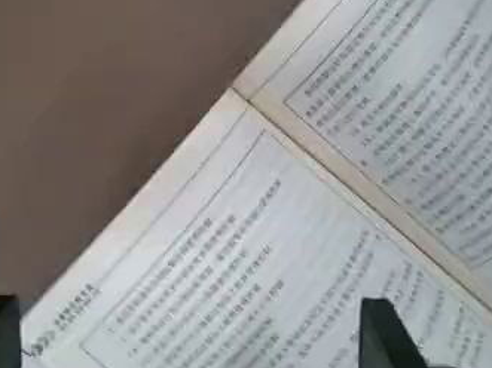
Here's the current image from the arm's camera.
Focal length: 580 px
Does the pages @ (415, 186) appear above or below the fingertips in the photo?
above
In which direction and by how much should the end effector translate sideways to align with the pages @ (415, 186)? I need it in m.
right 0.092
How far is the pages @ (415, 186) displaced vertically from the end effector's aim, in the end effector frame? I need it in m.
up 0.008
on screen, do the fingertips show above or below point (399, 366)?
above
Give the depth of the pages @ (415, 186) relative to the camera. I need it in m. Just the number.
0.257
